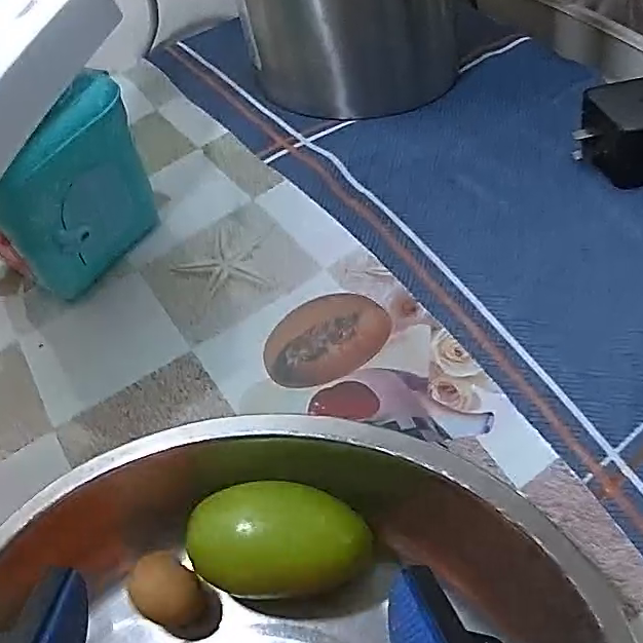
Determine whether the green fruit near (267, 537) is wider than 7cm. nope
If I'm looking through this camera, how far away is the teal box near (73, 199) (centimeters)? 25.6cm
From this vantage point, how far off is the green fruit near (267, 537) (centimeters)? 18.5cm
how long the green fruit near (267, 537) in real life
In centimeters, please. 5.8cm
